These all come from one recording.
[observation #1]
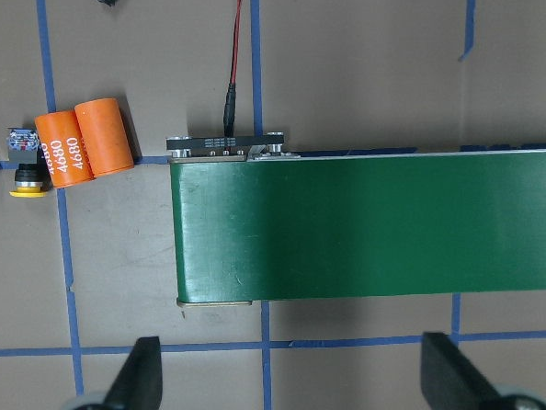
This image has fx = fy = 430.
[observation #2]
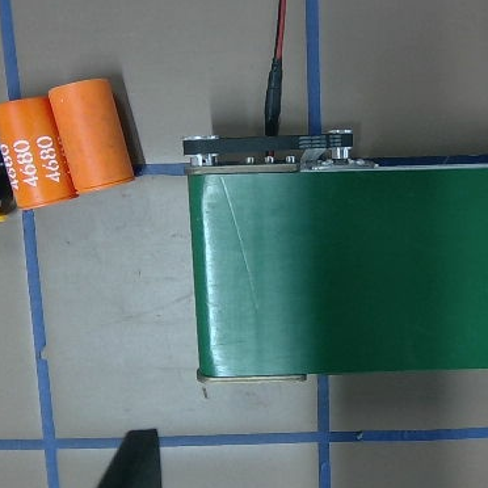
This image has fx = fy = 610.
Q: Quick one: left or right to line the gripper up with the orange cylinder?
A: left
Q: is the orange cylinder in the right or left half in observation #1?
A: left
